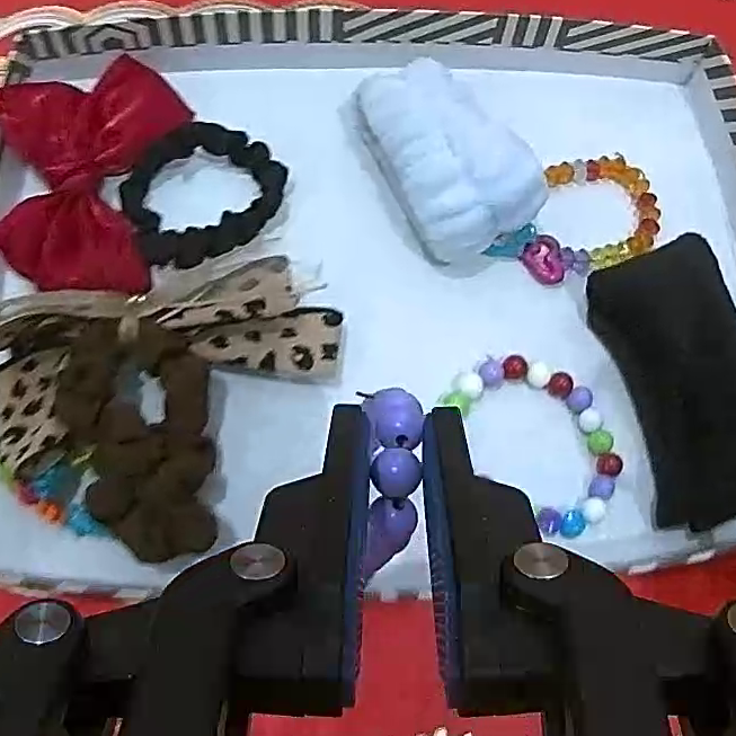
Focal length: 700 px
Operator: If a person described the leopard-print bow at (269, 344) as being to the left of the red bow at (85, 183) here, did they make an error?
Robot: Yes.
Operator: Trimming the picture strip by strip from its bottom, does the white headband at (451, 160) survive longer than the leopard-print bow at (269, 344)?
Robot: Yes.
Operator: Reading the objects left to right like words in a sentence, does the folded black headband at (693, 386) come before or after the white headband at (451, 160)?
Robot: After.
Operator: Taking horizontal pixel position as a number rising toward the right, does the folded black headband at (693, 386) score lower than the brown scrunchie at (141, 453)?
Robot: No.
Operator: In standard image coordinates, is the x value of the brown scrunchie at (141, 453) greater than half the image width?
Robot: No.
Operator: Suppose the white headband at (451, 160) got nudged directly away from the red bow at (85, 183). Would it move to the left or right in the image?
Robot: Right.
